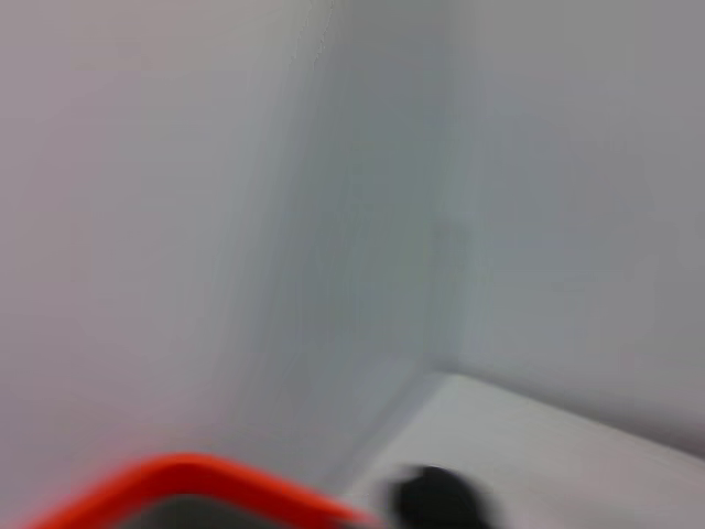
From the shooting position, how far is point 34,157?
11.79 inches

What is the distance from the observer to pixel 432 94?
68.9 cm

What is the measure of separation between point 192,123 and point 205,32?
0.166 ft

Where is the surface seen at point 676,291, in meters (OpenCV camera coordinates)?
(0.383, 0.027, 0.784)

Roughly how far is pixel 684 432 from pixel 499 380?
0.226m

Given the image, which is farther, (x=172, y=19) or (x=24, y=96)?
(x=172, y=19)

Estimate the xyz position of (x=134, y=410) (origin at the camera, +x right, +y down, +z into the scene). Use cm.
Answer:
(-12.1, 8.2, 39.0)

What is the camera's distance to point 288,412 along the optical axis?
54.8cm

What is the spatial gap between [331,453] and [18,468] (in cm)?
35.1

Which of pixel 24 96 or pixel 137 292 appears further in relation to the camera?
pixel 137 292

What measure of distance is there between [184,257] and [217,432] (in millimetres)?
138

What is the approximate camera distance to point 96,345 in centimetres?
35.4

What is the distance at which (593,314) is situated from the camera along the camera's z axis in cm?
83.6

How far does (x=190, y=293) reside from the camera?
410mm

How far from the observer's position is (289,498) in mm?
389

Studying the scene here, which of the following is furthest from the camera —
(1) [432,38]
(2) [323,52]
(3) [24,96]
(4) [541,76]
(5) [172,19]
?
(4) [541,76]

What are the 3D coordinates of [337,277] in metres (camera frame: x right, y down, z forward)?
(-0.007, 0.008, 0.582)

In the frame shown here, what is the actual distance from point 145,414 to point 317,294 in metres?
0.196

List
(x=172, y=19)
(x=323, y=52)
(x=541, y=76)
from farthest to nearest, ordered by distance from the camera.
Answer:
(x=541, y=76) > (x=323, y=52) > (x=172, y=19)

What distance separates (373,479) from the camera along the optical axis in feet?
2.232

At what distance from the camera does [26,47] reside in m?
0.286

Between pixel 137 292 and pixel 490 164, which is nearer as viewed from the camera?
pixel 137 292

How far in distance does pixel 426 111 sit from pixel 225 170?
1.064 ft
